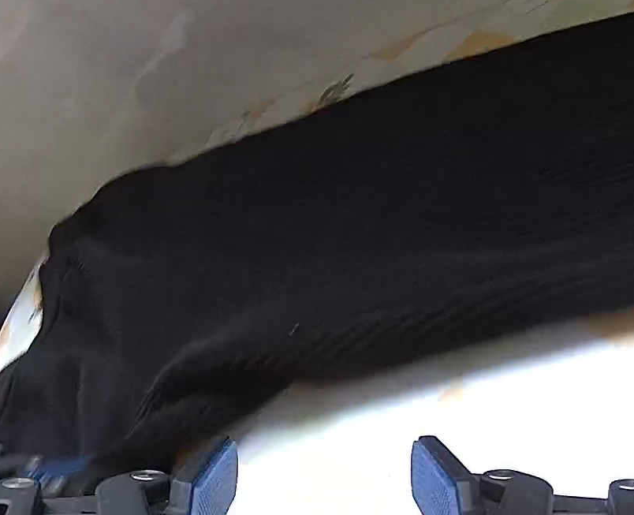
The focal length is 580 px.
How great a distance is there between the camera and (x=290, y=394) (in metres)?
0.29

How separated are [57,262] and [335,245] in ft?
1.16

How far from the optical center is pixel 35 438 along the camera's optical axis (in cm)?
42.8

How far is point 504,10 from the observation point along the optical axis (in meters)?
0.42

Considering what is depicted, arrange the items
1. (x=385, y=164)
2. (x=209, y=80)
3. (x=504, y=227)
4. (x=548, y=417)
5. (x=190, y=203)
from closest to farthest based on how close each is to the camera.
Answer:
(x=548, y=417) → (x=504, y=227) → (x=385, y=164) → (x=190, y=203) → (x=209, y=80)

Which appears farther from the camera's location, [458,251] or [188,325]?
[188,325]

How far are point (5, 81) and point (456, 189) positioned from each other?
0.59 metres

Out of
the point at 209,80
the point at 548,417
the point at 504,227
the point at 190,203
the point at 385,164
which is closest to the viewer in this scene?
the point at 548,417

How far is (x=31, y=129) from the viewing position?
69.5 centimetres

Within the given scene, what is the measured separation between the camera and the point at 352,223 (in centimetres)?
34.4

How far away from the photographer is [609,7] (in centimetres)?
35.0

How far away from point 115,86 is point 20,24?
0.445 ft

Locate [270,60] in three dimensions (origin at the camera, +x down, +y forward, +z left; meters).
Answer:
(-0.196, 0.558, 0.045)

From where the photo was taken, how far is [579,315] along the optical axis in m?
0.22

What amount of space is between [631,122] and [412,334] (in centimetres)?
15.7

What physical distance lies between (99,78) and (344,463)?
1.752 feet

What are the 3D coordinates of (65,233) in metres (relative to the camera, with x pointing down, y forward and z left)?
(-0.028, 0.575, 0.263)

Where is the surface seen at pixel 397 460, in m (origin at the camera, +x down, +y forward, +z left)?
(0.085, 0.236, -0.034)

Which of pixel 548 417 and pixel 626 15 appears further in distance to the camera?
pixel 626 15

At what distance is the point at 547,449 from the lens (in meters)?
0.20

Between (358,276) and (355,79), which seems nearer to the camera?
(358,276)

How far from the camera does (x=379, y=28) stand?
1.657 feet

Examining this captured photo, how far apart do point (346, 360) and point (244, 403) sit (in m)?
0.07
